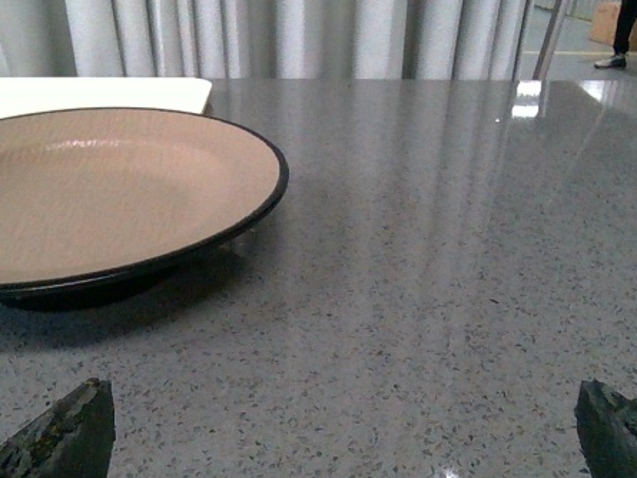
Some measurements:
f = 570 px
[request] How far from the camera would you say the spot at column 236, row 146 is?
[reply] In camera coordinates, the spot at column 236, row 146 has a depth of 34.1 cm.
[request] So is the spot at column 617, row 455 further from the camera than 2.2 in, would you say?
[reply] Yes.
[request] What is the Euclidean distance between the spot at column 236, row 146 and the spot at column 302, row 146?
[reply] The segment joining the spot at column 236, row 146 and the spot at column 302, row 146 has a length of 15.2 cm.
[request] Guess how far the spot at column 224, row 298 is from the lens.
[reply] The spot at column 224, row 298 appears at a camera distance of 28.0 cm.
